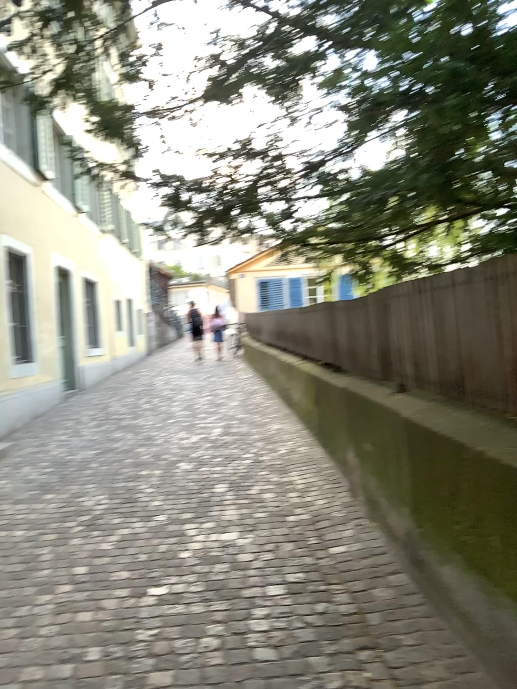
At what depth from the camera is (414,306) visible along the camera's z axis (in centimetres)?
306

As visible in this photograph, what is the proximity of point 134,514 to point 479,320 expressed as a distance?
2702 mm

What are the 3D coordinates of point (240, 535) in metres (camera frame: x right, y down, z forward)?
(-0.12, 1.20, 3.56)

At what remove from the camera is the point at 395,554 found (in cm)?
314

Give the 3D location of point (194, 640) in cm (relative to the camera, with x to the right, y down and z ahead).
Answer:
(-28, 128, 247)

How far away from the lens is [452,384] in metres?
2.69

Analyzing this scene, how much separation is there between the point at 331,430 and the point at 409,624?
8.20 ft

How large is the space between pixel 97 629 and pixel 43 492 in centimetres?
211

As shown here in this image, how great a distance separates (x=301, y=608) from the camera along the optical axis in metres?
2.70

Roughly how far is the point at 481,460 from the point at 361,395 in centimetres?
168

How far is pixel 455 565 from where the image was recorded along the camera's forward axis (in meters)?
2.40

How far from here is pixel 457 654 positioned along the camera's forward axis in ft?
7.54

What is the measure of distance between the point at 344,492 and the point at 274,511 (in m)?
0.59

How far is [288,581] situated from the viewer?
2965 millimetres

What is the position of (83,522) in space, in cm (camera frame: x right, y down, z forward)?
(-117, 119, 382)

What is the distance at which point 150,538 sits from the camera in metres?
3.54

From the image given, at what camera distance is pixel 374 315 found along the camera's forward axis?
3.85m

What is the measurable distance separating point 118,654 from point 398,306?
7.37 feet
